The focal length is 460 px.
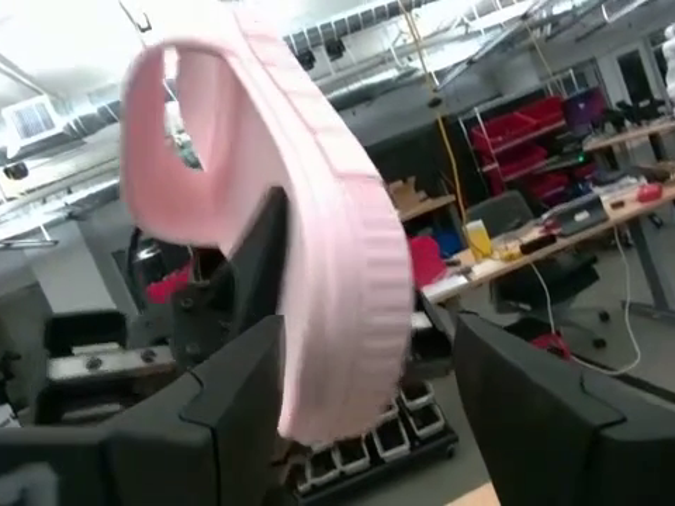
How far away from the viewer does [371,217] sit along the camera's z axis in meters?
0.11

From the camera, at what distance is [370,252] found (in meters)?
0.10

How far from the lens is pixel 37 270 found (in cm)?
462.1

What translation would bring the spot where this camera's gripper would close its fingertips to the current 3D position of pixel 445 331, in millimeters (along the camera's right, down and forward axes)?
(48, 21, 126)

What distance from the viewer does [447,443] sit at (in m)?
2.16

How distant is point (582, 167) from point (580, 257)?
120.1 centimetres

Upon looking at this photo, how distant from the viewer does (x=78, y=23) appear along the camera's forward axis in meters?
2.94

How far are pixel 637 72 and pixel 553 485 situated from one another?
5624 millimetres

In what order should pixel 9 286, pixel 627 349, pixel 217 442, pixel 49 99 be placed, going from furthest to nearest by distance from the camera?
1. pixel 9 286
2. pixel 49 99
3. pixel 627 349
4. pixel 217 442

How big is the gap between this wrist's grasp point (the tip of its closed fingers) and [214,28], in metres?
0.12

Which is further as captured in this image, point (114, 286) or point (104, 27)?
point (114, 286)

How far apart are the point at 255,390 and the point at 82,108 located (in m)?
4.16

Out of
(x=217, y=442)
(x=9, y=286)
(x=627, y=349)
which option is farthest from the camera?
(x=9, y=286)

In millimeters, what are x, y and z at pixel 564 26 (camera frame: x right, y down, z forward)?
(2292, -2297, 4634)

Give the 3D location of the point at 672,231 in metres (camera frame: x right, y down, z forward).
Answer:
(2.750, -0.179, 3.781)

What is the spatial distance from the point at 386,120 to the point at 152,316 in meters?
4.85

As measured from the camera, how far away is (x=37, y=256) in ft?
15.18

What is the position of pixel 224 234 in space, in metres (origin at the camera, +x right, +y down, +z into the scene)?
(-0.054, -0.009, 0.216)

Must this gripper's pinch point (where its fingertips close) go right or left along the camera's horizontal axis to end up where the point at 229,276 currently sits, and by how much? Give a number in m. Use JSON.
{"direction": "left", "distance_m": 0.046}

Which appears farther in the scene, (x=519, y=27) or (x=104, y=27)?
(x=519, y=27)

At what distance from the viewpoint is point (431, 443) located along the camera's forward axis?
2.17 m

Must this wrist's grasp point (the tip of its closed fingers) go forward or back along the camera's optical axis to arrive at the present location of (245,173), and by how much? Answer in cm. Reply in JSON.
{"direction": "forward", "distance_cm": 9.1}

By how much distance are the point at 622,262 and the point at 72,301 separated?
16.848ft

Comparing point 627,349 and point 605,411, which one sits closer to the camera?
point 605,411

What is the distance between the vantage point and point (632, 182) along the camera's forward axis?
8.591 feet

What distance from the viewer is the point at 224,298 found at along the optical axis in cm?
17.2

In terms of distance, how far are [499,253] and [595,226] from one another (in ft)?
1.56
